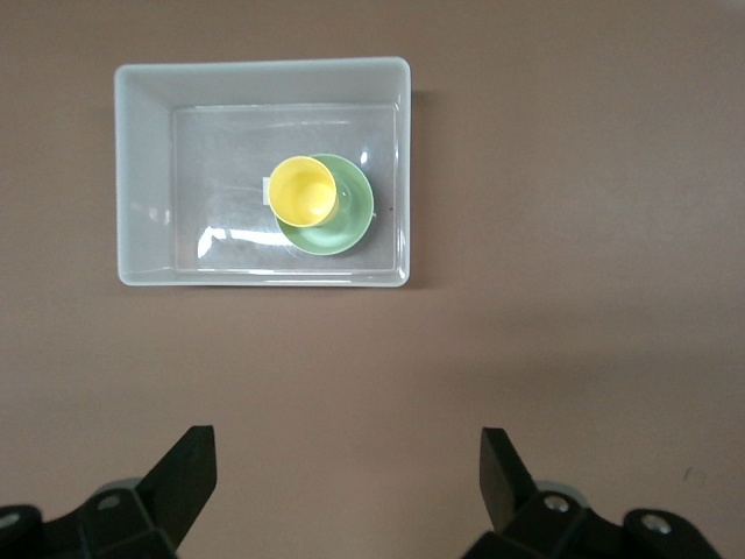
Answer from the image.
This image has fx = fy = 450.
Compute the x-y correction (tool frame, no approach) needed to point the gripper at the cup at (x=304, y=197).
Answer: Left: 7.3 cm; up: 13.1 cm
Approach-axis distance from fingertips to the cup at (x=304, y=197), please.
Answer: About 36.8 cm
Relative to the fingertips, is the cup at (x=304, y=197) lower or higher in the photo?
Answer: Higher
